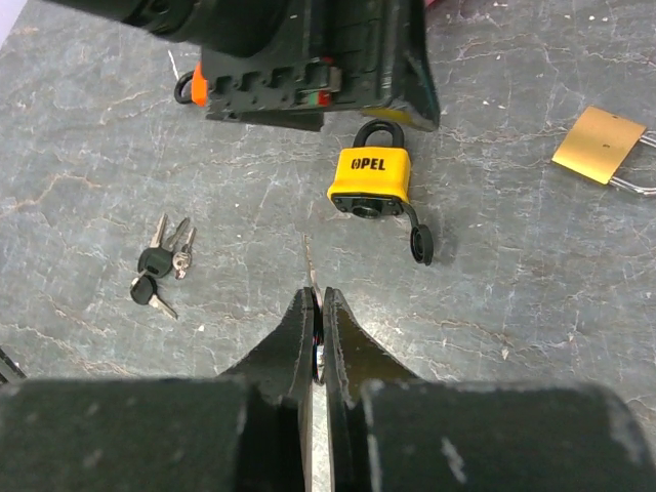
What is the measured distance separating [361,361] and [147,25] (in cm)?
14.5

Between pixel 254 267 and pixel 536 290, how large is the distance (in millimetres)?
185

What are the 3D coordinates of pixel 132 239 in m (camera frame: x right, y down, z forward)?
(-0.170, -0.006, 0.384)

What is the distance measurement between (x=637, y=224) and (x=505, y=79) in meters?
0.118

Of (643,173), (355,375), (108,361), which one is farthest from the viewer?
(108,361)

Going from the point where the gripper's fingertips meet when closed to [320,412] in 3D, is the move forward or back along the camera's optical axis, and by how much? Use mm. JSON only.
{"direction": "back", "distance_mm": 49}

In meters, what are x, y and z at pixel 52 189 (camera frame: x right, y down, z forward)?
(-0.287, -0.059, 0.457)

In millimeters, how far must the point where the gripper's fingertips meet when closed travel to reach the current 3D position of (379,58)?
98

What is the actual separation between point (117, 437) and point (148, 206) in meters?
0.386

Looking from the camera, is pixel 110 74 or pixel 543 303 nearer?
pixel 543 303

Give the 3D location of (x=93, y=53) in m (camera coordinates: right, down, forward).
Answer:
(-0.265, -0.218, 0.497)

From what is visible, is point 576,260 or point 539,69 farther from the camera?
point 539,69

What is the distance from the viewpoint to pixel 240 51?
0.190 m

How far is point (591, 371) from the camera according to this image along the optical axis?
218 millimetres

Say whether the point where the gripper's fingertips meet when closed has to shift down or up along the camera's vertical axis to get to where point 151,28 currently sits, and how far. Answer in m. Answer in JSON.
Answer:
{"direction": "up", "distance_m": 0.098}

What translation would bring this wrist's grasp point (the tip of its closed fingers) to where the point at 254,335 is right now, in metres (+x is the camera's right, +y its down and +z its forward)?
(-0.048, 0.044, 0.156)

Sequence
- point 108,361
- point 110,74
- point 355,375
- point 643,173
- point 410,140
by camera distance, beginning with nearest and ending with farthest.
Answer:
1. point 355,375
2. point 643,173
3. point 410,140
4. point 108,361
5. point 110,74

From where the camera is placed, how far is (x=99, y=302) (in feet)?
1.242

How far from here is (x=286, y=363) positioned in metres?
0.085

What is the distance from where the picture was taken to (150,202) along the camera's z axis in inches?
15.24

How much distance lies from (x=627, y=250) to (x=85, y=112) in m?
0.502

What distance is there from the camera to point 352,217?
299 mm

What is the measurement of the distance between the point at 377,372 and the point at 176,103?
39.4 centimetres

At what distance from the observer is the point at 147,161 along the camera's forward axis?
405mm

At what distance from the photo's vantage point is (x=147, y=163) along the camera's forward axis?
0.403 metres

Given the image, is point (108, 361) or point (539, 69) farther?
point (108, 361)

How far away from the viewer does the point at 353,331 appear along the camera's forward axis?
10.4 centimetres
